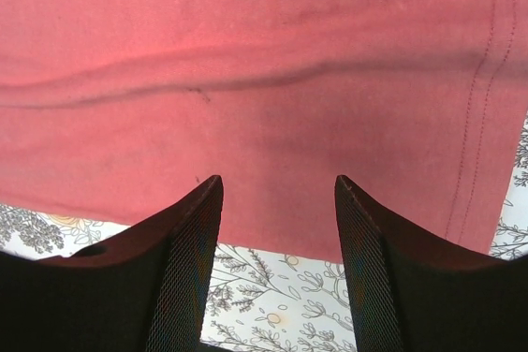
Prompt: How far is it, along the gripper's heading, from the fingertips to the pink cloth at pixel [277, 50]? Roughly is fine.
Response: 57 mm

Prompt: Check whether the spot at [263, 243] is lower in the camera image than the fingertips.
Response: yes

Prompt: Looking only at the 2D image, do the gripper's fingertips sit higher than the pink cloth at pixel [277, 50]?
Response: no

